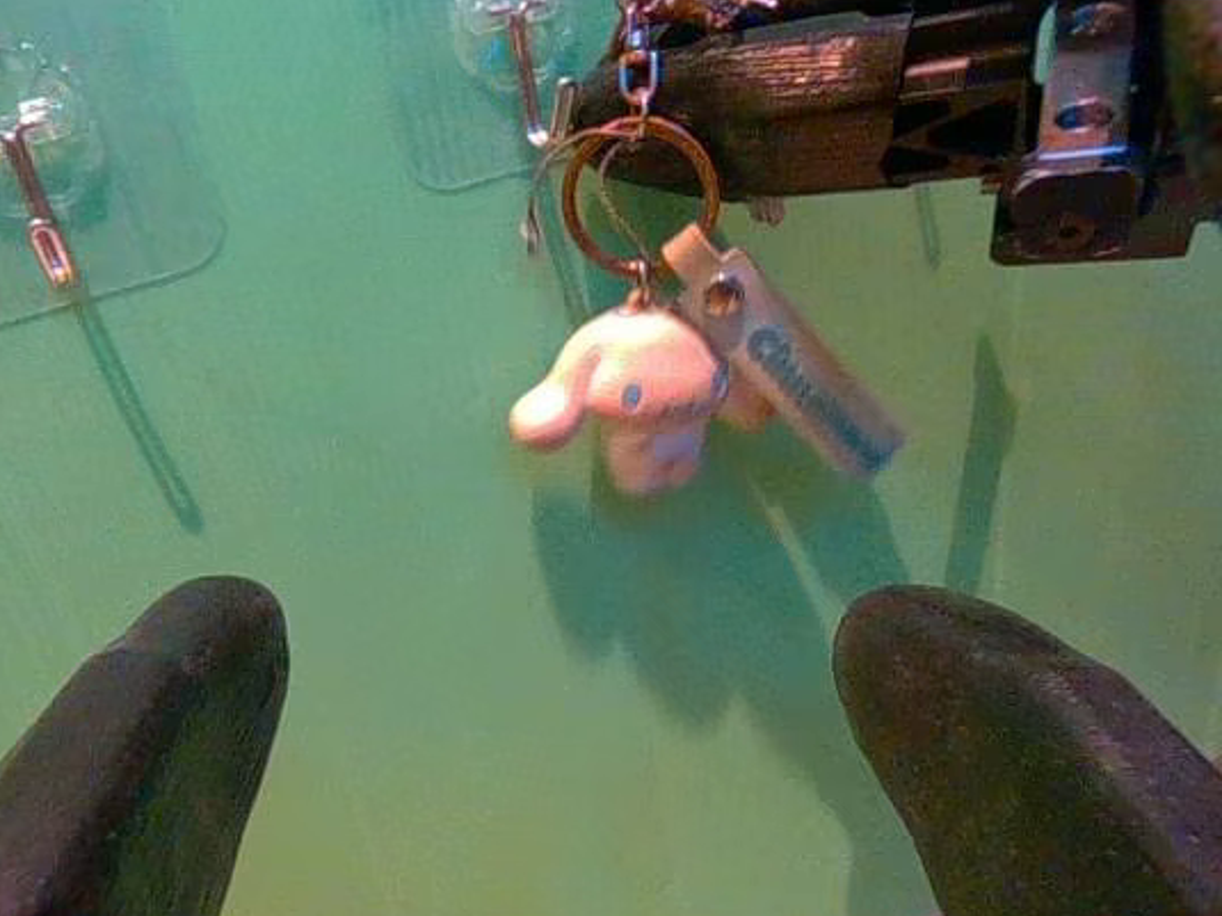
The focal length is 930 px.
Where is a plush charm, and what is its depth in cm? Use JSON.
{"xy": [636, 371], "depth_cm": 17.1}
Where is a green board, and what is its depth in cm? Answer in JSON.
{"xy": [574, 818], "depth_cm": 25.6}
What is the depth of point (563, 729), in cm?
24.2
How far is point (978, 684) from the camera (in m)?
0.079
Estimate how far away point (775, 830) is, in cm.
29.1
